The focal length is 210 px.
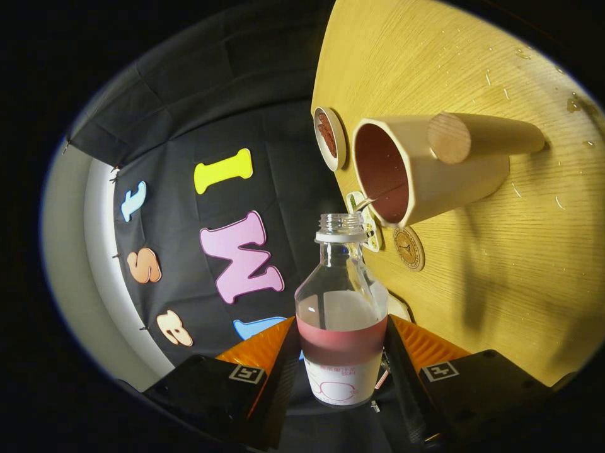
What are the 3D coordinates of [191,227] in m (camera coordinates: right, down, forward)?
(-0.495, -0.001, 0.824)

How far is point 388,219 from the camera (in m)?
0.14

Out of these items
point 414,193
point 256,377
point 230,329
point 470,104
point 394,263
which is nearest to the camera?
point 256,377

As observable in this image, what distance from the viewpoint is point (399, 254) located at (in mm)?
361

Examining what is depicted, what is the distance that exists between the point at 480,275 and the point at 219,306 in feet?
2.88

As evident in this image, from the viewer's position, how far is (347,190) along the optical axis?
59.1 cm

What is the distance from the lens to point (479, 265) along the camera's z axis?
165mm

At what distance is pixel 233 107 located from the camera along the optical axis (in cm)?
84.2

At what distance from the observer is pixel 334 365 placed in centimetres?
10.3

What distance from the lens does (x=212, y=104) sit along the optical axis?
0.77 m

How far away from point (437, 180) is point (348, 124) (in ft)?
1.29

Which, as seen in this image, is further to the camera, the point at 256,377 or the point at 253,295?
the point at 253,295

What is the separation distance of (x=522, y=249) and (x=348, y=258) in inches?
6.45

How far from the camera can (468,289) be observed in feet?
0.62

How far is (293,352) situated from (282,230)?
0.68m

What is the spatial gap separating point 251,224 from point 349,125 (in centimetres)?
55.1

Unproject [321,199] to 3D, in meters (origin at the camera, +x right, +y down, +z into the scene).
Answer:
(0.071, -0.118, 0.783)

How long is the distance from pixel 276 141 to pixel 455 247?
0.85 meters

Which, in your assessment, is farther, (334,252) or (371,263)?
(371,263)

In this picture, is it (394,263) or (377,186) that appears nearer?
(377,186)

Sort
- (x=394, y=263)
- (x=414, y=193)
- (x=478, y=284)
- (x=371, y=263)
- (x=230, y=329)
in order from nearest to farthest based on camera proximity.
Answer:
(x=414, y=193) → (x=478, y=284) → (x=394, y=263) → (x=371, y=263) → (x=230, y=329)

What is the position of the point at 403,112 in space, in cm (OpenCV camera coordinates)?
(12.3, -18.0, 21.2)

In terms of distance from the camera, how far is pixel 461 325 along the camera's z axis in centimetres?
20.7
